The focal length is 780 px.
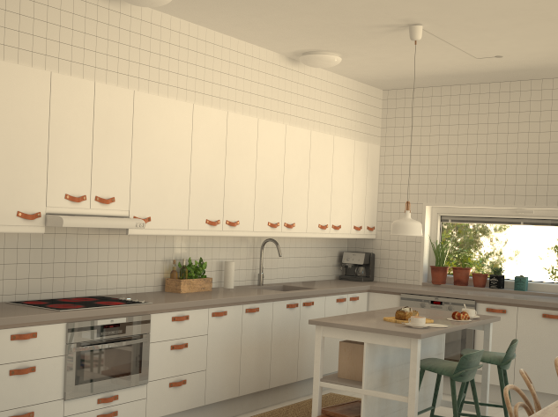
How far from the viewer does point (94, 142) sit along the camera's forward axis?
489 centimetres

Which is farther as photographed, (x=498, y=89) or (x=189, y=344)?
(x=498, y=89)

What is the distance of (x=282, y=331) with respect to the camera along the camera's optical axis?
20.6 ft

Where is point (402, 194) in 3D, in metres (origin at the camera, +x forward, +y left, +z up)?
(7.94, -1.24, 0.14)

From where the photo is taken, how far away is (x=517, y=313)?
6.69 m

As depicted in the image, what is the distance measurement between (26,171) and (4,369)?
1.13 m

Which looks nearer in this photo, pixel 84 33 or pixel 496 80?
pixel 84 33

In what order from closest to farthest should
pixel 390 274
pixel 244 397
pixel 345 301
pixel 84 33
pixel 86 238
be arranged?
pixel 84 33
pixel 86 238
pixel 244 397
pixel 345 301
pixel 390 274

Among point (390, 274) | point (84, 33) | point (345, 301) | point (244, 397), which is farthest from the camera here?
point (390, 274)

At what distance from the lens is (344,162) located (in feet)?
24.6

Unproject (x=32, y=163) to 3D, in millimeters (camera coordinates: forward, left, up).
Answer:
(4494, 1429, 262)

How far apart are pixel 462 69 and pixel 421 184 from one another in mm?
1354

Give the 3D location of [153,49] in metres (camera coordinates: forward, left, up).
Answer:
(5.32, 0.85, 1.08)

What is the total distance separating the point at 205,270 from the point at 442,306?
221 cm

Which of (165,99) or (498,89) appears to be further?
(498,89)

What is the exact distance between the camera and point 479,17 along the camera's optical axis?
17.1 ft

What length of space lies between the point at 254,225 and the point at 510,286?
106 inches

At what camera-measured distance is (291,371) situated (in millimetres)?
6414

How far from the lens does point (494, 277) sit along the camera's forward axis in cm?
739

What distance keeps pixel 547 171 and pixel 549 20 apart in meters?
2.20

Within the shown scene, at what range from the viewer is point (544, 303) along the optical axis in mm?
6536

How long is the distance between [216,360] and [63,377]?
4.61 ft

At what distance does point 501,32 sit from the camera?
561 cm
